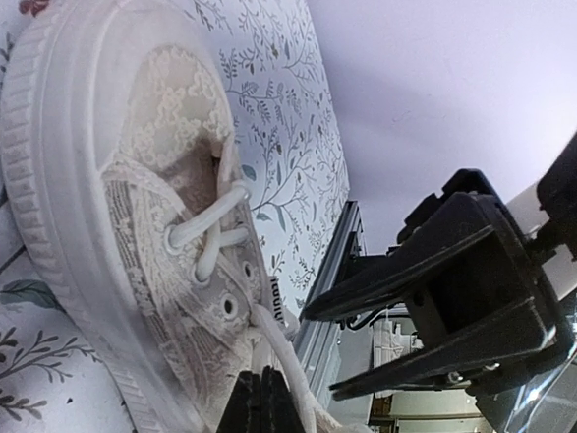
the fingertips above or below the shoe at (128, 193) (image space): below
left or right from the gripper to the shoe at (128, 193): left
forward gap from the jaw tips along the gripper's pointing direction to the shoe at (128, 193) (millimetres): 15
